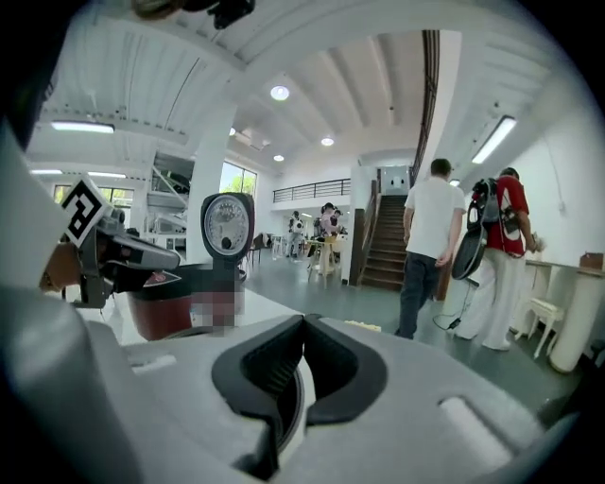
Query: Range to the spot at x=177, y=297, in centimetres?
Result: 23.2 cm from the camera.
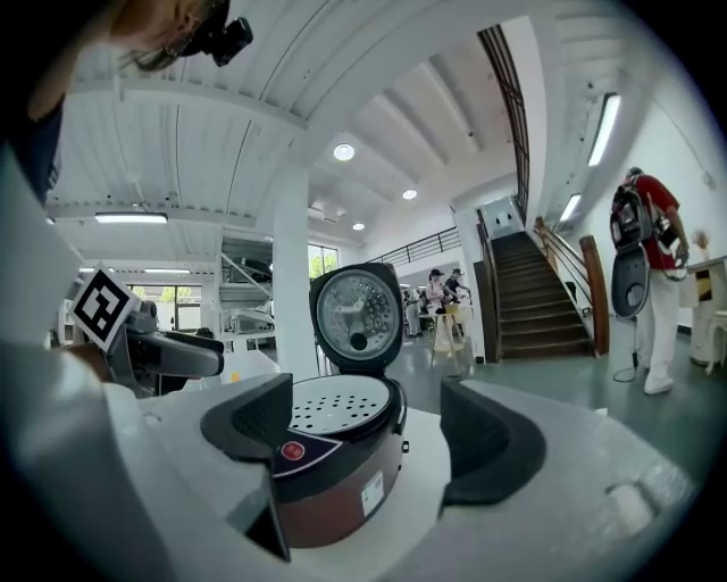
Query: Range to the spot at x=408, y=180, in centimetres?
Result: 550.3 cm from the camera.
